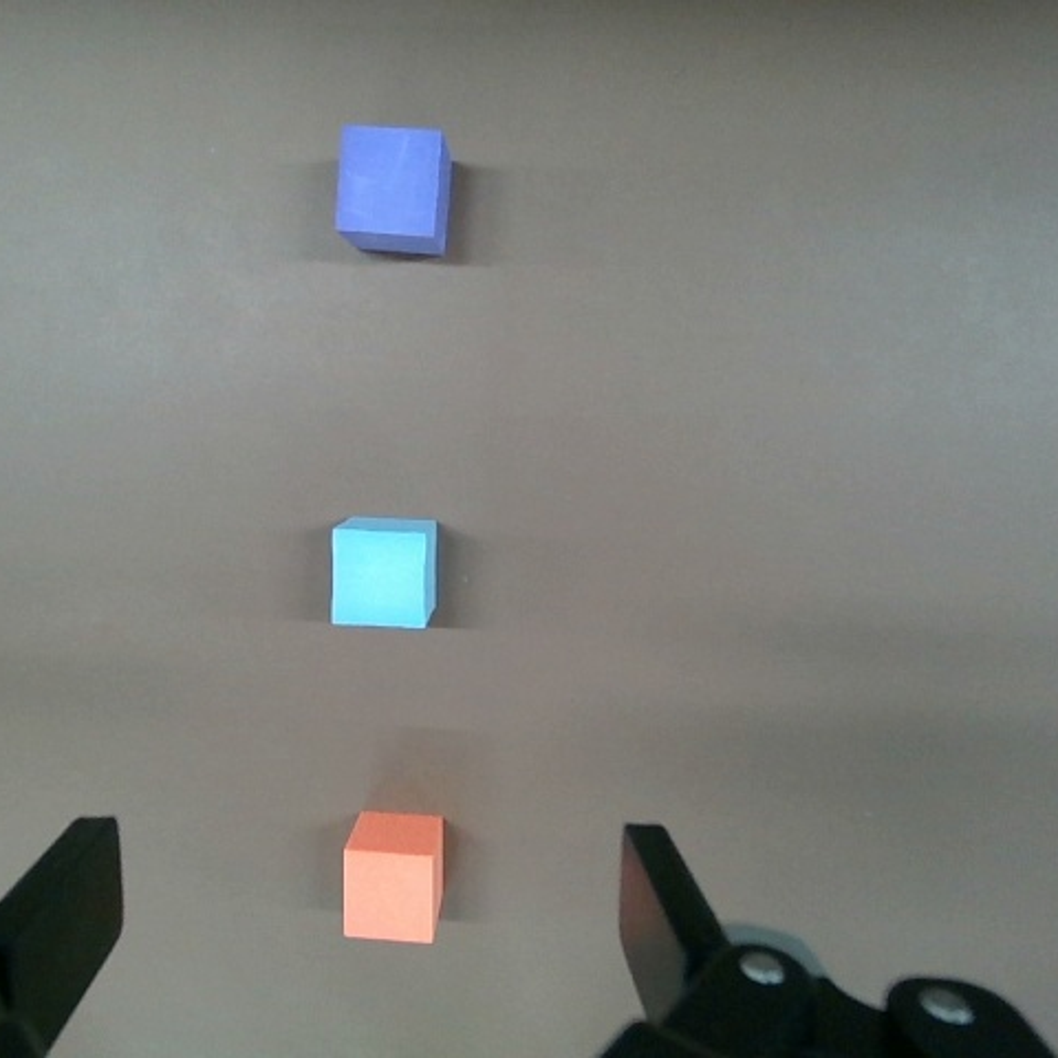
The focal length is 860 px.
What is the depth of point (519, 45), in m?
0.53
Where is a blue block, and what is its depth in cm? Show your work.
Pixel: (393, 175)
Opposite edges: (338, 186), (448, 193)
Apparent span = sqrt((448 - 338)^2 + (193 - 186)^2) = 110 px
True span ≈ 6.5 cm
Depth = focal length * true span / apparent span = 860 * 6.5 / 110 = 50.8 cm
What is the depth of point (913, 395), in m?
0.54
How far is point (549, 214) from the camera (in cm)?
54.6
